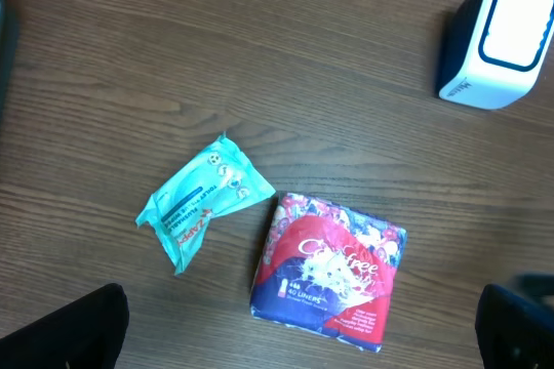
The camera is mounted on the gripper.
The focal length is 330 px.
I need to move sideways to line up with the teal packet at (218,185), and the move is 7.6 centimetres to the left.
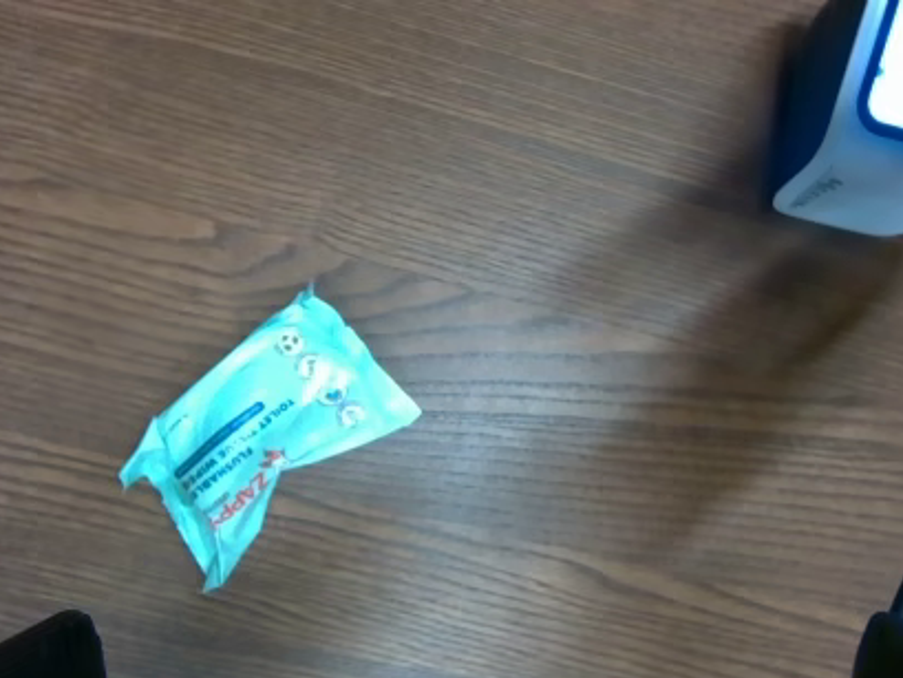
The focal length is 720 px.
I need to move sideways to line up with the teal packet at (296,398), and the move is 7.6 centimetres to the left.
